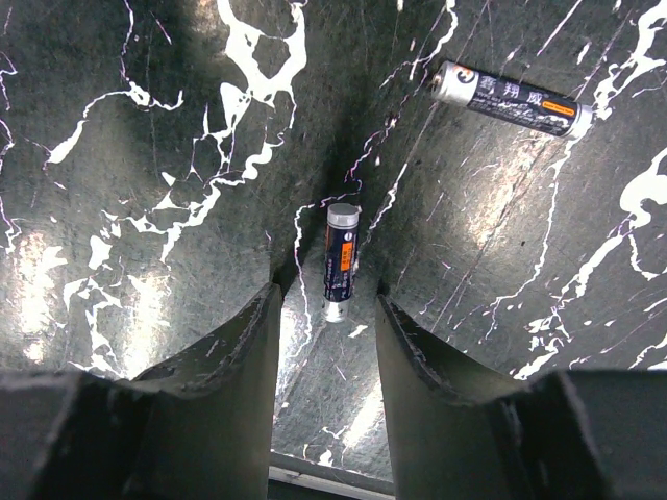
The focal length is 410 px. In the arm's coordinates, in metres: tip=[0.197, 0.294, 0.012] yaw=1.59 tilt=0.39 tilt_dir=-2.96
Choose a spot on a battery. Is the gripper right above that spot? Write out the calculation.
Battery: pixel (341, 255)
Going straight down, the gripper lands at: (332, 307)
Gap right in the image ≈ 0.003 m
Gap up in the image ≈ 0.025 m
Image right, in the arm's axes = (cos(yaw), sin(yaw)) = (cos(1.59), sin(1.59)) = (-0.019, 1.000)
Image up, in the arm's axes = (-sin(yaw), cos(yaw)) = (-1.000, -0.019)
Move = gap right × image right + gap up × image up = 0.003 × (-0.019, 1.000) + 0.025 × (-1.000, -0.019) = (-0.025, 0.003) m
Target = tip + move = (0.197, 0.294) + (-0.025, 0.003) = (0.172, 0.297) m
Length of the move = √((-0.025)² + 0.003²) = 0.025 m
Lined up (within 0.02 m)? 0.025 ≥ 0.02, so no
